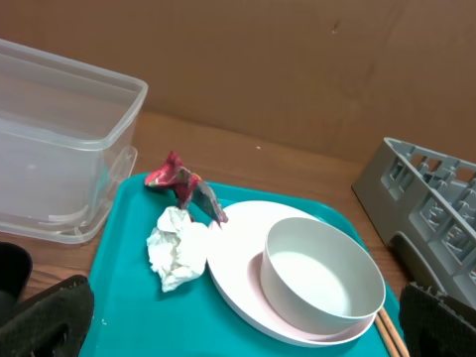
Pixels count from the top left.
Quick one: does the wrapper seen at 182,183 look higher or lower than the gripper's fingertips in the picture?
higher
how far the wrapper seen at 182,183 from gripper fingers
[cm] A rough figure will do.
roughly 24 centimeters
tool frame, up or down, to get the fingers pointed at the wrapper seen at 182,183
down
